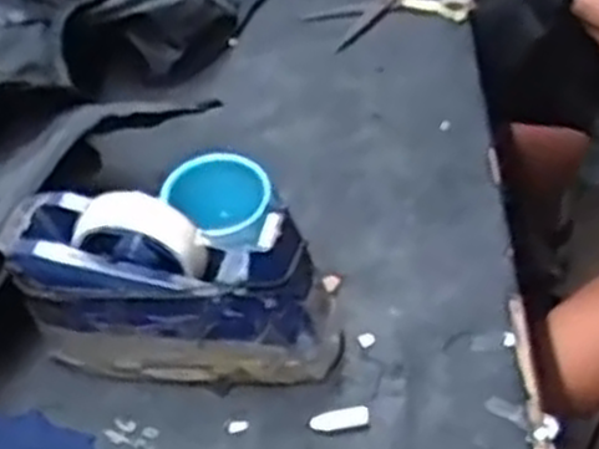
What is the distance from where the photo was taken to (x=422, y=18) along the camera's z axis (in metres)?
0.953

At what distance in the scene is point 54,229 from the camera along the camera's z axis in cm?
66.7

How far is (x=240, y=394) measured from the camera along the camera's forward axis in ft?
2.150

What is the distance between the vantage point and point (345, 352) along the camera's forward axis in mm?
670

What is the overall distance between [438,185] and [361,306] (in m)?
0.141

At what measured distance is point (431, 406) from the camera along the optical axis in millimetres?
628

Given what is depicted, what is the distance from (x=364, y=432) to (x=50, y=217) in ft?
0.834

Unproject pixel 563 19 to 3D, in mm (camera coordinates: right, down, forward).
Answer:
(218, -167, 807)

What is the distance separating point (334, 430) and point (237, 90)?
1.351ft

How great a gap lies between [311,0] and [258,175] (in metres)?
0.366

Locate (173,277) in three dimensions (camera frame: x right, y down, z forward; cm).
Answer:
(-8.0, 3.5, 62.7)

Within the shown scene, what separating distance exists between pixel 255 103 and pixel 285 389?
34.8 centimetres

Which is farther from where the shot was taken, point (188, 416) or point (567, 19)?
point (567, 19)

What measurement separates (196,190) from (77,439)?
0.662 ft

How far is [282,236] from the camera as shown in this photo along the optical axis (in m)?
0.610

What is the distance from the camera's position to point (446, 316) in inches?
26.83

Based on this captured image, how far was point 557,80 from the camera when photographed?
89.3cm

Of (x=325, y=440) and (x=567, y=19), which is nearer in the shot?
(x=325, y=440)

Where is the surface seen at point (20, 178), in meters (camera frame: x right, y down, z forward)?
(-0.193, -0.030, 0.701)

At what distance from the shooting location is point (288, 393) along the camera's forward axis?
64.9 cm
